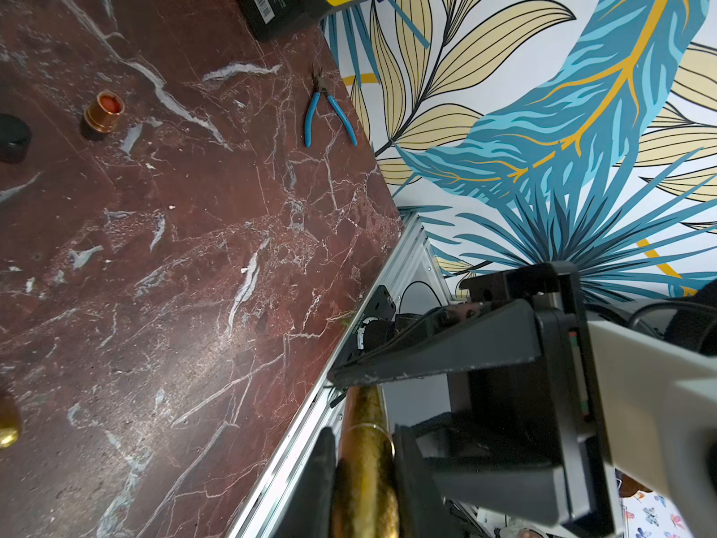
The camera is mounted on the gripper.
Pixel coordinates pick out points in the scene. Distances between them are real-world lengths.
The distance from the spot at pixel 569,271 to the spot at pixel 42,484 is 39.4 cm.
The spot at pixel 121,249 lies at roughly 28.7 cm from the camera.
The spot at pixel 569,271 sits 12.6 cm from the camera.
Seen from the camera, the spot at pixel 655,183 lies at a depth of 45.8 cm.
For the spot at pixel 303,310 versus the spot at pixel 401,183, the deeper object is the spot at pixel 401,183.
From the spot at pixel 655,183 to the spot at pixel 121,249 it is 71.5 cm.
